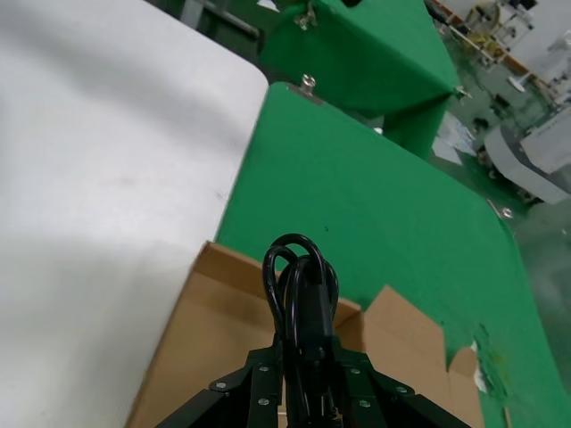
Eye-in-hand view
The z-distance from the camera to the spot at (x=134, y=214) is 35.9 centimeters.
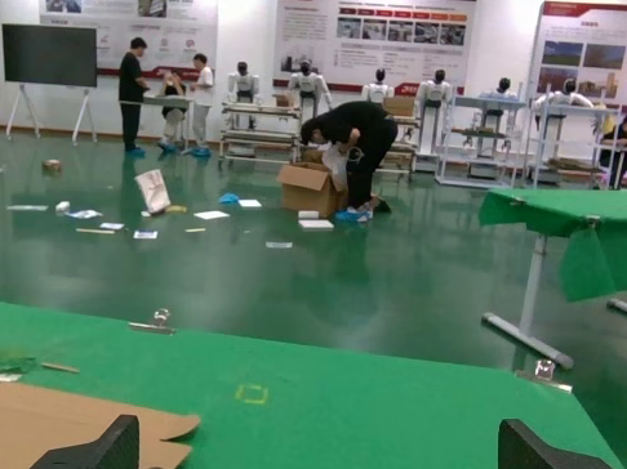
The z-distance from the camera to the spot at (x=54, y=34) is 623.5 centimeters.
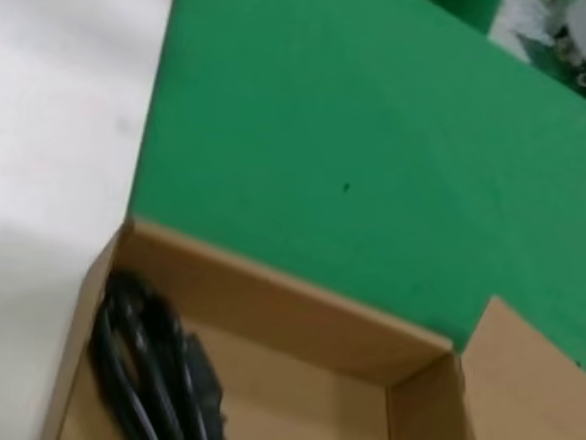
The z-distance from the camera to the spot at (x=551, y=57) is 291.7 centimeters.
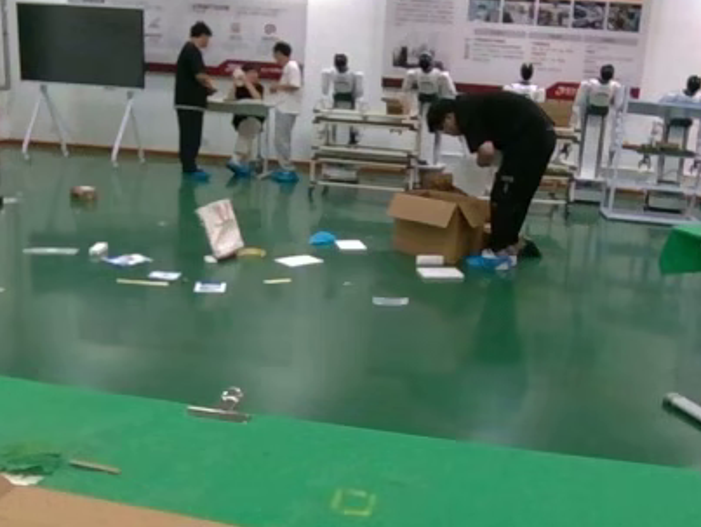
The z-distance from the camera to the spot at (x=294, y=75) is 650.7 centimeters.
